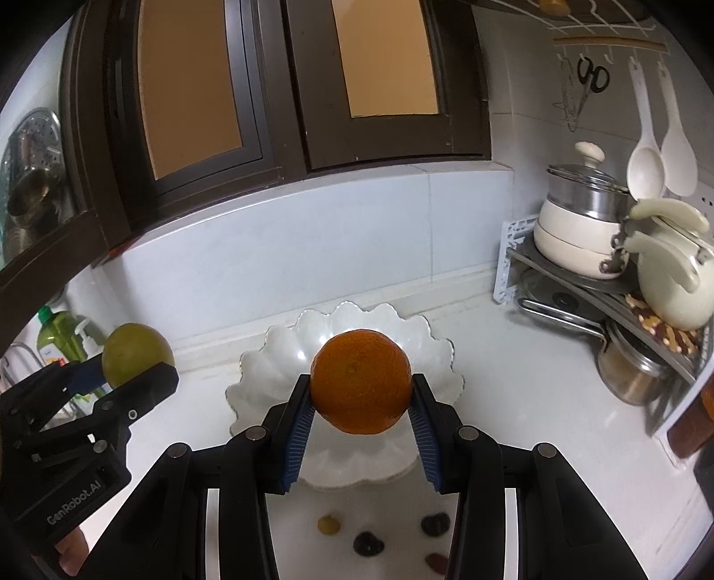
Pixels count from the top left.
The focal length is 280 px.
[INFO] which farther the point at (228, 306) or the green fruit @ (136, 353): point at (228, 306)
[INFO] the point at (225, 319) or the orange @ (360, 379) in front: orange @ (360, 379)
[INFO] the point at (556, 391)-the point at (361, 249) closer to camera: point at (556, 391)
